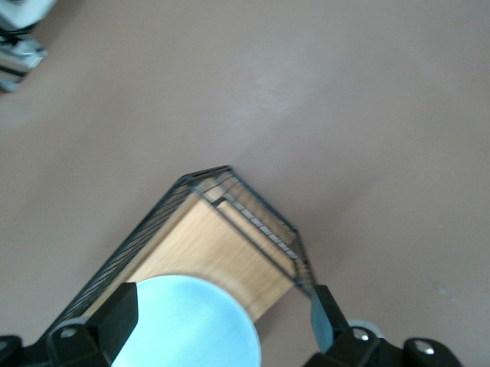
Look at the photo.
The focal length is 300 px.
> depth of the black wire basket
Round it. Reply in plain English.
Its depth is about 28 cm.
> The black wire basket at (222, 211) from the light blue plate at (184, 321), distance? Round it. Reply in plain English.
Estimated: 15 cm.
